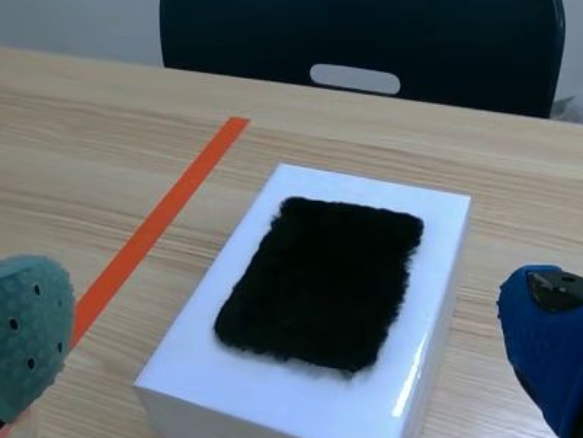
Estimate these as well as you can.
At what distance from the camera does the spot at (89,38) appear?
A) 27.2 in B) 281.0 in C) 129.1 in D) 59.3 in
D
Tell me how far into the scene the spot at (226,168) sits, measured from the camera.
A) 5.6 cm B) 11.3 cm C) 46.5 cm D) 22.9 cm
C
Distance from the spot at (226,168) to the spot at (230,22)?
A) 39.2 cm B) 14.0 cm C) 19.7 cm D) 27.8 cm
D
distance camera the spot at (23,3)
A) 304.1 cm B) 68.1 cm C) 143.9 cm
C
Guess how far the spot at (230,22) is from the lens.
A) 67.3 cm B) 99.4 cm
A
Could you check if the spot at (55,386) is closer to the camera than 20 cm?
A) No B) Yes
A
